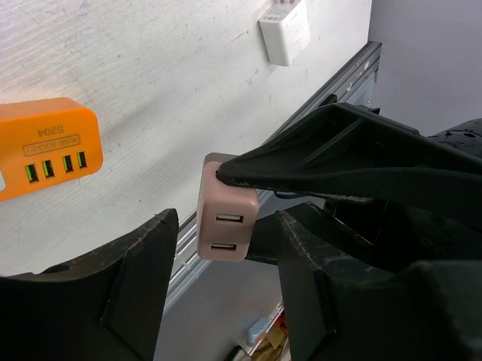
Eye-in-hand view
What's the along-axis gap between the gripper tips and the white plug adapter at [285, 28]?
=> 25.0 cm
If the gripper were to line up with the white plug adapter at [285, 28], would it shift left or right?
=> right
